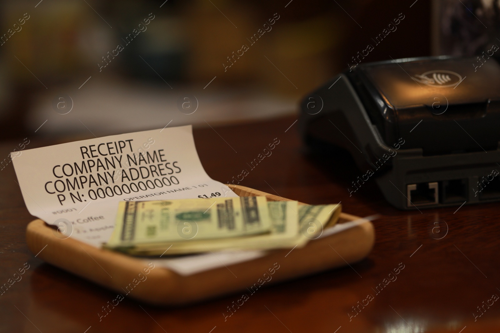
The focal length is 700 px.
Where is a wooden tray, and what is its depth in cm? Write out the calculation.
Position in the image: (203, 280)
Edge pixels: (33, 252), (366, 255)
Span in pixels = sqrt((366 - 33)^2 + (255 - 252)^2) = 333 px
Actual span ≈ 13.0 cm
Distance from the camera = focal length * actual span / span in pixels = 700 * 13.0 / 333 = 27.3 cm
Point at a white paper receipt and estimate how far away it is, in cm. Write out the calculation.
Position in the image: (110, 178)
Edge pixels: (22, 192), (200, 164)
Span in pixels = sqrt((200 - 22)^2 + (192 - 164)^2) = 180 px
Actual span ≈ 9.1 cm
Distance from the camera = focal length * actual span / span in pixels = 700 * 9.1 / 180 = 35.4 cm
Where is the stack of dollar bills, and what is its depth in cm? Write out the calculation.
Position in the image: (216, 224)
Edge pixels: (114, 230), (336, 218)
Span in pixels = sqrt((336 - 114)^2 + (230 - 218)^2) = 222 px
Actual span ≈ 9.1 cm
Distance from the camera = focal length * actual span / span in pixels = 700 * 9.1 / 222 = 28.7 cm
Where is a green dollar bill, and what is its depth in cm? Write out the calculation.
Position in the image: (189, 220)
Edge pixels: (115, 227), (268, 213)
Span in pixels = sqrt((268 - 115)^2 + (227 - 213)^2) = 154 px
Actual span ≈ 6.4 cm
Distance from the camera = focal length * actual span / span in pixels = 700 * 6.4 / 154 = 29.1 cm
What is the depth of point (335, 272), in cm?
28.9
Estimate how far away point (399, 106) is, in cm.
37.7
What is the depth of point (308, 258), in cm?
27.8
